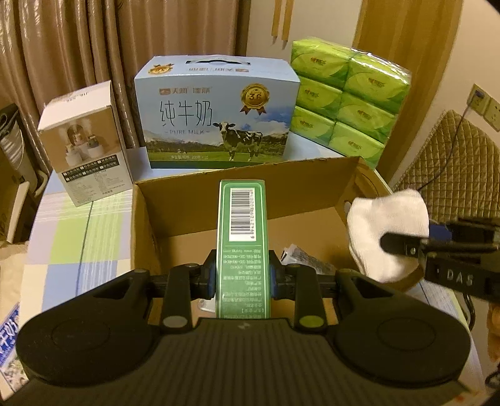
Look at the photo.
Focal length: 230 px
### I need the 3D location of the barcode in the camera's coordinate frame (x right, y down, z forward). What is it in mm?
(-1, 3, 131)

